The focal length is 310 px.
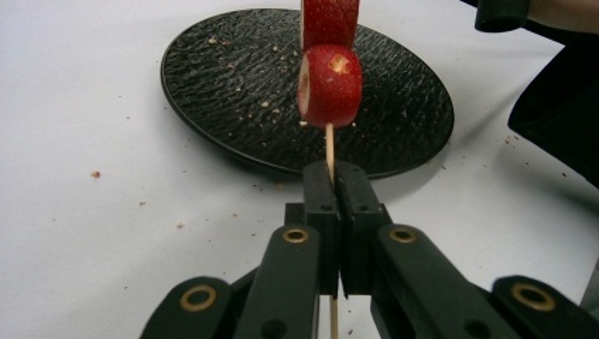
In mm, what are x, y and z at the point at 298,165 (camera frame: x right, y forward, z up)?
(-1, 160, 2)

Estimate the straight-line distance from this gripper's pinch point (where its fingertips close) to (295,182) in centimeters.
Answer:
6.7

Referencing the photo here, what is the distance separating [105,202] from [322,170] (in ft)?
0.387

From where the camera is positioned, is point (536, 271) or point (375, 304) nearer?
point (375, 304)

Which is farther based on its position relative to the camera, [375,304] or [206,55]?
[206,55]

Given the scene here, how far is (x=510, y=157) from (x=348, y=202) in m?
0.210

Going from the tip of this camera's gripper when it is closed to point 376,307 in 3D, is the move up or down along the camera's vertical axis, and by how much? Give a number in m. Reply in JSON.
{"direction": "down", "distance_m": 0.026}

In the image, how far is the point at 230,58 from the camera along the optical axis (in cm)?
23.6

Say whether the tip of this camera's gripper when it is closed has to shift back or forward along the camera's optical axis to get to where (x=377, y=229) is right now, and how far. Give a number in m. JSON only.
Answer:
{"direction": "back", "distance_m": 0.038}

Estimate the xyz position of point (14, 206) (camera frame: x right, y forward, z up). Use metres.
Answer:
(-0.134, 0.143, -0.017)

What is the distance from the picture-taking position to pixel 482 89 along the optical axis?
29.6 cm

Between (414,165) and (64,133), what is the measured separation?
20.3 cm

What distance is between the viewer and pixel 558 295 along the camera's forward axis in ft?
0.182

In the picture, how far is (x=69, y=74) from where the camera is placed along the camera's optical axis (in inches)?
8.37

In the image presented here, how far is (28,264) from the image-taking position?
128 millimetres

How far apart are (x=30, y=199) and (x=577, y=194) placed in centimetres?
33.2

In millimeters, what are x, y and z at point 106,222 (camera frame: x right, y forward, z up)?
(-92, 145, -25)

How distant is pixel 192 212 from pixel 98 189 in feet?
0.165

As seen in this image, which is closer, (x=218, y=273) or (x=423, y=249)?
(x=423, y=249)

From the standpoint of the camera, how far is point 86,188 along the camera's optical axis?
156 millimetres

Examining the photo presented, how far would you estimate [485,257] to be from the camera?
0.545ft

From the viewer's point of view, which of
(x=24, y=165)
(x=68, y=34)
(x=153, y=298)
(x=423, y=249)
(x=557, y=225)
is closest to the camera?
(x=423, y=249)

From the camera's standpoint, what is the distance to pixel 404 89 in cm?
24.3

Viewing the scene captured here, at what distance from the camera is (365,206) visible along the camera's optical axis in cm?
7.9

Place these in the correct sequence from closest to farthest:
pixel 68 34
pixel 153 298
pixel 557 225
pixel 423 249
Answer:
pixel 423 249, pixel 153 298, pixel 557 225, pixel 68 34

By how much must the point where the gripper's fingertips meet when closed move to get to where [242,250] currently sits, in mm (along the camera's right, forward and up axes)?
(-37, 33, -31)

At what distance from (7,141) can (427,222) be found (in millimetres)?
238
